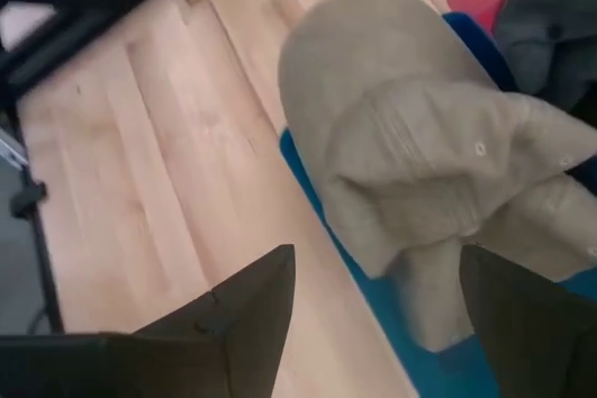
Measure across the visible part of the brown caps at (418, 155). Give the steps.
Physical size ≈ 14.5 cm
Edges: (323, 206), (531, 97)
Apparent size = √((531 - 323)² + (206 - 97)²) = 235 px
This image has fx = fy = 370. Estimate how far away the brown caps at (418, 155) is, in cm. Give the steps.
Depth = focal length × physical size / apparent size = 370 × 14.5 / 235 = 22.8 cm
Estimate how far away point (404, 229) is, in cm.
26.3
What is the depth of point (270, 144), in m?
0.392
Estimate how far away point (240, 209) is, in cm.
38.7
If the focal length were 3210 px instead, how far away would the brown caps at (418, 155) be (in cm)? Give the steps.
Depth = focal length × physical size / apparent size = 3210 × 14.5 / 235 = 198.1 cm
